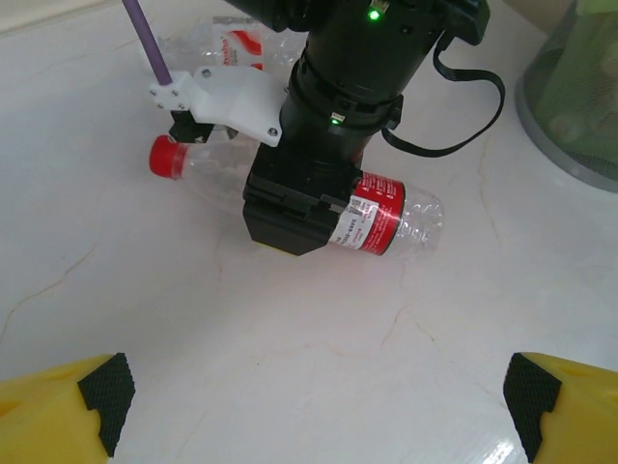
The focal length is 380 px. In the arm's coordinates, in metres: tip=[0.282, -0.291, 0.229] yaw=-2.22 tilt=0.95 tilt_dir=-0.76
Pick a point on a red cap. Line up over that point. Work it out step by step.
Red cap: pixel (168, 154)
Going straight down, the gripper lands at: (275, 414)
Offset right in the picture ≈ -0.091 m
Offset up in the picture ≈ 0.177 m
Picture right, in the arm's axes = (cos(yaw), sin(yaw)) = (cos(-2.22), sin(-2.22)) = (-0.605, -0.797)
Picture up, in the arm's axes = (-sin(yaw), cos(yaw)) = (0.797, -0.605)
Move = offset right × picture right + offset up × picture up = -0.091 × (-0.605, -0.797) + 0.177 × (0.797, -0.605) = (0.196, -0.035) m
Goal = tip + move = (0.282, -0.291) + (0.196, -0.035) = (0.478, -0.326) m
Distance to move = √(0.196² + (-0.035)²) = 0.199 m
Already lined up (within 0.02 m)? 0.199 ≥ 0.02, so no
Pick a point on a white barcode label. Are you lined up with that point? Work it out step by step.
White barcode label: pixel (357, 219)
Going straight down, the gripper lands at: (275, 414)
Offset right in the picture ≈ 0.054 m
Offset up in the picture ≈ 0.128 m
Picture right, in the arm's axes = (cos(yaw), sin(yaw)) = (cos(-2.22), sin(-2.22)) = (-0.605, -0.797)
Picture up, in the arm's axes = (-sin(yaw), cos(yaw)) = (0.797, -0.605)
Move = offset right × picture right + offset up × picture up = 0.054 × (-0.605, -0.797) + 0.128 × (0.797, -0.605) = (0.069, -0.120) m
Goal = tip + move = (0.282, -0.291) + (0.069, -0.120) = (0.351, -0.411) m
Distance to move = √(0.069² + (-0.120)²) = 0.138 m
Lined up (within 0.02 m)? 0.138 ≥ 0.02, so no
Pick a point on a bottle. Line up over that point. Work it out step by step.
Bottle: pixel (391, 217)
Going straight down, the gripper lands at: (275, 414)
Offset right in the picture ≈ 0.079 m
Offset up in the picture ≈ 0.129 m
Picture right, in the arm's axes = (cos(yaw), sin(yaw)) = (cos(-2.22), sin(-2.22)) = (-0.605, -0.797)
Picture up, in the arm's axes = (-sin(yaw), cos(yaw)) = (0.797, -0.605)
Move = offset right × picture right + offset up × picture up = 0.079 × (-0.605, -0.797) + 0.129 × (0.797, -0.605) = (0.055, -0.141) m
Goal = tip + move = (0.282, -0.291) + (0.055, -0.141) = (0.337, -0.432) m
Distance to move = √(0.055² + (-0.141)²) = 0.151 m
Already lined up (within 0.02 m)? 0.151 ≥ 0.02, so no
